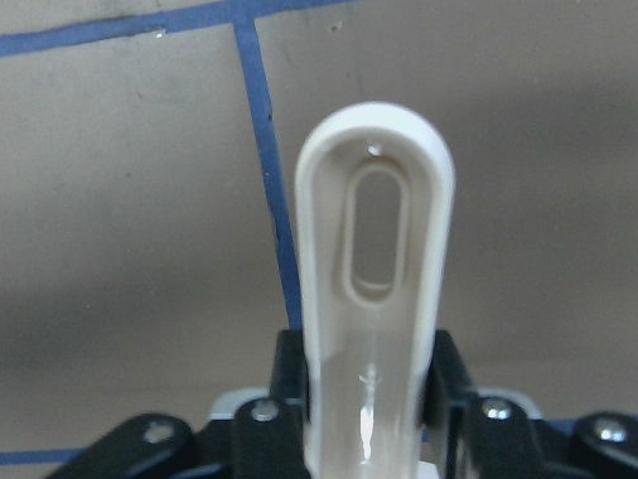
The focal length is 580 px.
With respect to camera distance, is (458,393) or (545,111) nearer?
(458,393)

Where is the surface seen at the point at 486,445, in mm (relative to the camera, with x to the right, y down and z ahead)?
(27, 33, 95)

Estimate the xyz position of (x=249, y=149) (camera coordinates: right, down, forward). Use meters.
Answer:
(-0.034, -0.044, 0.285)

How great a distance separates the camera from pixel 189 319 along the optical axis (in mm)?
315

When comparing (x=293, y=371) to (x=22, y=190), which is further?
(x=22, y=190)

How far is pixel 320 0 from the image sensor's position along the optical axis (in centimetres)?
26.2

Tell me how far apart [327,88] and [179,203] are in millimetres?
94

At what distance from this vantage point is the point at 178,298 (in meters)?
0.312

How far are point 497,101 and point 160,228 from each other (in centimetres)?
17.7

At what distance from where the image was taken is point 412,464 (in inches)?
5.87

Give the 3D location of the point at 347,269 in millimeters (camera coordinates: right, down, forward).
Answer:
(7, 7, 147)

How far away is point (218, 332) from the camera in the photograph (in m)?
0.316

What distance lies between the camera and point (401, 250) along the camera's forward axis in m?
0.142

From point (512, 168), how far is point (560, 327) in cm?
8.7

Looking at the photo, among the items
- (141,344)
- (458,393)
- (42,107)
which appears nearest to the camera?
(458,393)

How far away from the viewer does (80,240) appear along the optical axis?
12.12 inches

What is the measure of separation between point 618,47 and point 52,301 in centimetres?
31.0

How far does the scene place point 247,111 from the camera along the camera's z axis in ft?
0.916

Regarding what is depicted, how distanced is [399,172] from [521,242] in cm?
17.7

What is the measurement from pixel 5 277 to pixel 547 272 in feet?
0.939

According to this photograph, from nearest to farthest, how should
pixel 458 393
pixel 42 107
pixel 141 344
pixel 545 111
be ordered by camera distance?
pixel 458 393, pixel 545 111, pixel 42 107, pixel 141 344

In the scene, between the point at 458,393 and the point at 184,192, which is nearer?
the point at 458,393

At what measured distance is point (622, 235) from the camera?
28.1cm
